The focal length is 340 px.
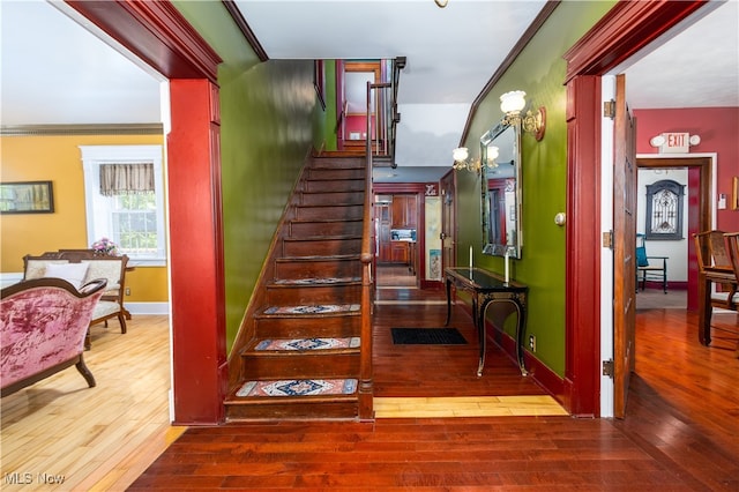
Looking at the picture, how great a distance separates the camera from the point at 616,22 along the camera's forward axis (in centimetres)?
163

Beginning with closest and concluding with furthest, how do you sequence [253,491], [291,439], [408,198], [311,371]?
[253,491] < [291,439] < [311,371] < [408,198]

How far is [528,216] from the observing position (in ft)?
8.98

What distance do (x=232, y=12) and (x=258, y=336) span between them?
7.17 ft

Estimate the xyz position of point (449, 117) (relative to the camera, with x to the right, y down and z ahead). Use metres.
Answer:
(1.07, -1.72, 4.61)

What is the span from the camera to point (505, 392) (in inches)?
95.3

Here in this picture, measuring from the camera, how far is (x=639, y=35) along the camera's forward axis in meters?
1.58

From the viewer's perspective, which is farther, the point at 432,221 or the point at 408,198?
the point at 408,198

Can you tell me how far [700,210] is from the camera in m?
4.64

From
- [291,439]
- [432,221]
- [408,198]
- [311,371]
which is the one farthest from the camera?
[408,198]

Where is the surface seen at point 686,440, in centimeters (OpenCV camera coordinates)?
(170, 104, 185)

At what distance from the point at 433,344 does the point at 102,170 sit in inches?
206

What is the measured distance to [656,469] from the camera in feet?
5.32

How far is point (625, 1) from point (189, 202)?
7.82 ft

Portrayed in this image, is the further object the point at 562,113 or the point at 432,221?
the point at 432,221

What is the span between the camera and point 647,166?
184 inches

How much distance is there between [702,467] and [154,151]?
621 centimetres

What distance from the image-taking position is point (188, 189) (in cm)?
197

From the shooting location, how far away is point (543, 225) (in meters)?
2.46

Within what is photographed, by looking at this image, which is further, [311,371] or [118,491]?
[311,371]

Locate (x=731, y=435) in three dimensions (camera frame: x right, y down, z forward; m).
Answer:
(1.98, 1.04, 1.88)

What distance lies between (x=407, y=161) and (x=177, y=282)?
13.7 ft

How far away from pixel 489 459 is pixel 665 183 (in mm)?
7582
